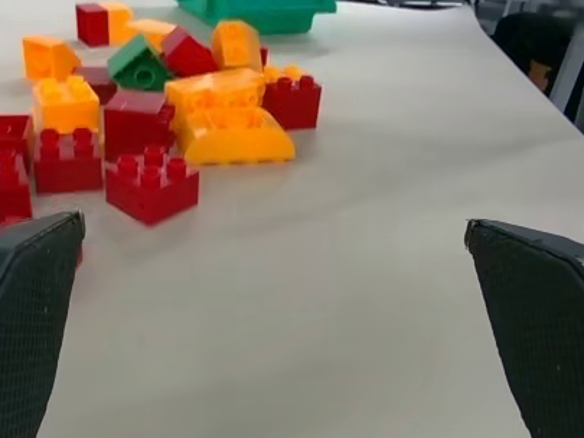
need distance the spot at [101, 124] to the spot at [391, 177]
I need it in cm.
15.8 cm
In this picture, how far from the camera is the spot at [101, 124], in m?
0.293 m
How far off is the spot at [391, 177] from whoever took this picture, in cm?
31.3 cm
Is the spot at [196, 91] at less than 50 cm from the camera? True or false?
true
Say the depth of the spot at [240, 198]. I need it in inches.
10.8 in
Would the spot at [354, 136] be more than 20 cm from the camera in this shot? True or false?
true
